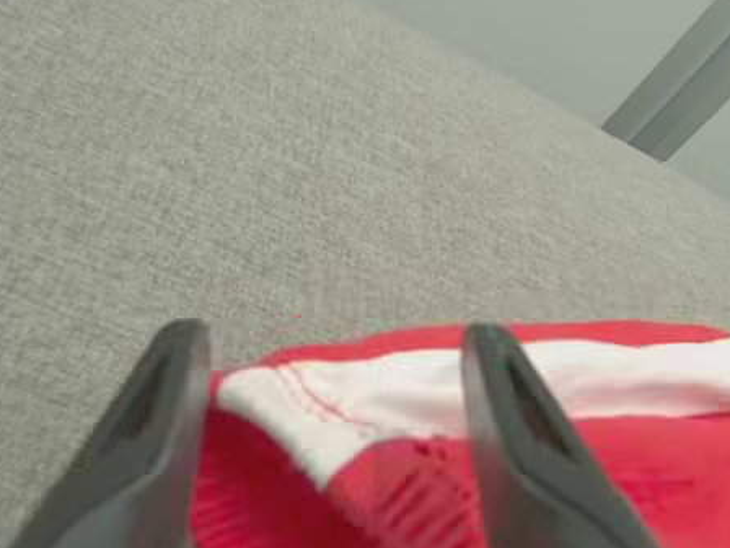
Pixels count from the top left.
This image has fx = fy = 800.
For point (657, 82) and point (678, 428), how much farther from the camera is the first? Depth difference is 46.1 cm.
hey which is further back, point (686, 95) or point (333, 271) Point (686, 95) is the farther one.
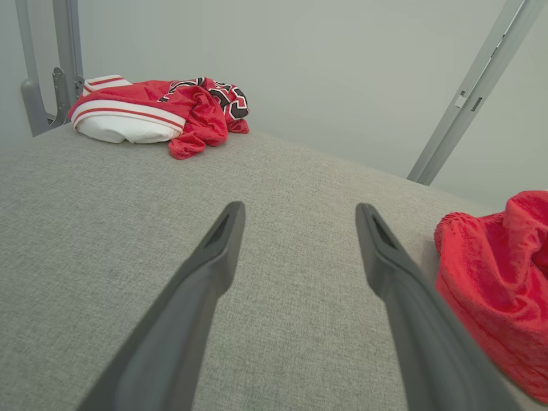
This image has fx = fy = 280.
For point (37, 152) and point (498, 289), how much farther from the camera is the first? Depth difference is 9.0 cm.
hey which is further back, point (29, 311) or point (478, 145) Point (478, 145) is the farther one.
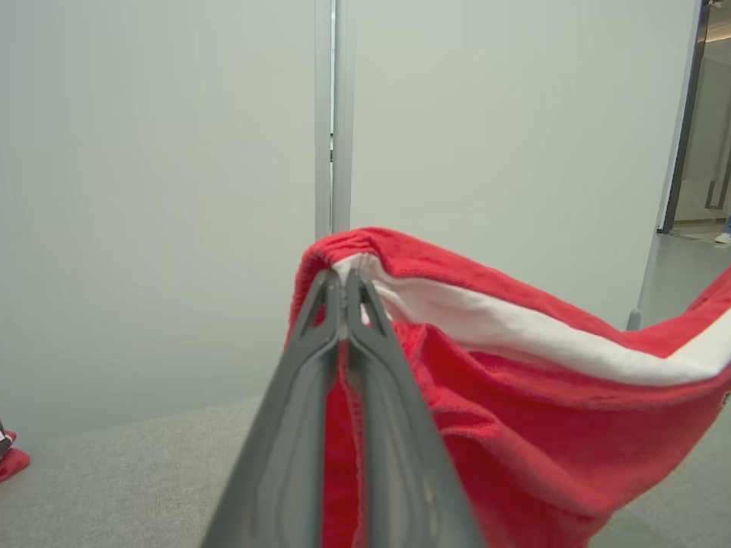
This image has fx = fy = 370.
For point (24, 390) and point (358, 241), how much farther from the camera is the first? Depth difference is 45.0 cm.
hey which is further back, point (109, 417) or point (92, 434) Point (109, 417) is the farther one.
